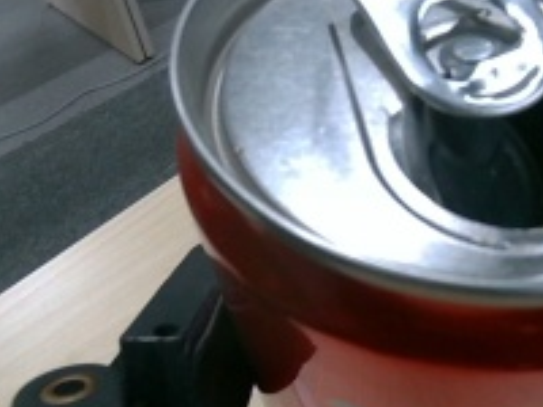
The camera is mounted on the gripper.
what is distance between the spot at (14, 115) and the spot at (88, 14)
In feet, please. Reply in plain English. Best guess: 1.3 ft.
At what distance from the camera does the spot at (14, 115) appear (feet)? Reply in plain English. It's about 5.7 ft away.
Please verify whether the lens is less than 0.1 ft from the spot at (332, 373). (Y/N) N.
